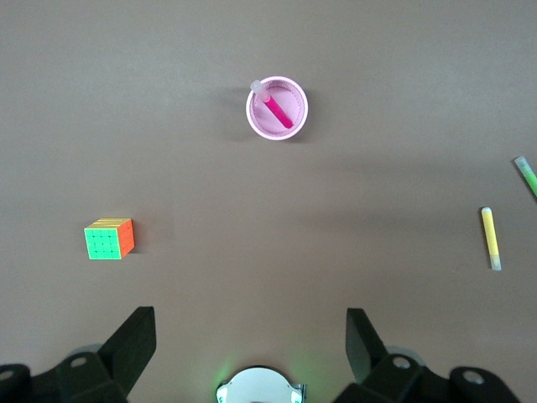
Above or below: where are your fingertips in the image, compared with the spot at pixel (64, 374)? Above.
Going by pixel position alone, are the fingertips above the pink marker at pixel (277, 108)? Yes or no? No.
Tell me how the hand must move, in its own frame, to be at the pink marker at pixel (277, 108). Right by 1.9 cm, up by 18.1 cm and forward by 35.7 cm.
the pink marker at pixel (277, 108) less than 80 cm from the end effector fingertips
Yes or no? Yes.
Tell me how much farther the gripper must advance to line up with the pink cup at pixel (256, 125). 34.4 cm.
